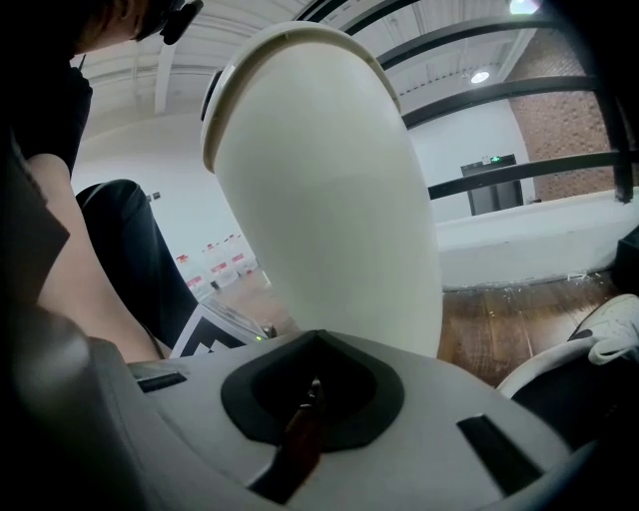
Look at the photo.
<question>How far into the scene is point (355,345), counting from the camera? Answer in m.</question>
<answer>Approximately 0.08 metres.</answer>
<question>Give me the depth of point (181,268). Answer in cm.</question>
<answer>Approximately 159 centimetres.</answer>
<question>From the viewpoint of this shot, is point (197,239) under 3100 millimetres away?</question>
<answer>Yes.</answer>
